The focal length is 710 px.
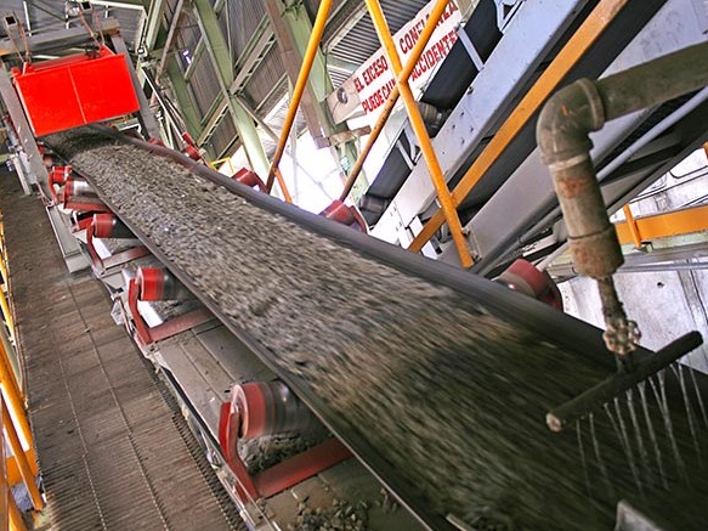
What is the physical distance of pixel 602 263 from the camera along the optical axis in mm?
1016

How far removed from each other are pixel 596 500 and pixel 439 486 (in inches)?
11.5

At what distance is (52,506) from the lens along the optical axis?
261cm

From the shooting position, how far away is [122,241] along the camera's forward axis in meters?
4.12

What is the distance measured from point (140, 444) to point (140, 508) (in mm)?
457

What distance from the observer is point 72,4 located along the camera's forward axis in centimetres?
601

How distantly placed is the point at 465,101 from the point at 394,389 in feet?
5.35

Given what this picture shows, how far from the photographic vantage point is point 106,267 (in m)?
3.58

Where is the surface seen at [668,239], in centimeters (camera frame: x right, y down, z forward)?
(234, -19, 520)

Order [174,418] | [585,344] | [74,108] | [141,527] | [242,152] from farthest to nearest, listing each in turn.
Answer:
1. [242,152]
2. [74,108]
3. [174,418]
4. [141,527]
5. [585,344]

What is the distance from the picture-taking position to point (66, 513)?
2.55m

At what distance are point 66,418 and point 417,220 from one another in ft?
6.45

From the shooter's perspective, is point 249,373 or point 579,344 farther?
point 249,373

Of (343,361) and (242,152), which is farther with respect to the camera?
(242,152)

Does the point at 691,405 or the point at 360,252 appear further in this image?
the point at 360,252

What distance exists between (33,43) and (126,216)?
122 inches

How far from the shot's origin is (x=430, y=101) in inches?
131

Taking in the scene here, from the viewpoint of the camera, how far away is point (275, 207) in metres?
3.41

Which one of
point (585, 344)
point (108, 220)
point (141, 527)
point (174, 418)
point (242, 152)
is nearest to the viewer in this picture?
point (585, 344)

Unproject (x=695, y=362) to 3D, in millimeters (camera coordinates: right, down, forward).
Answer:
(2697, 768, 5522)

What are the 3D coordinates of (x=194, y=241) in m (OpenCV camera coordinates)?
(-0.68, -0.10, 3.08)

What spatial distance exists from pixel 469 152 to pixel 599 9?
1.04 metres

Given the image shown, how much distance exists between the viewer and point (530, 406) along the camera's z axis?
5.01 feet
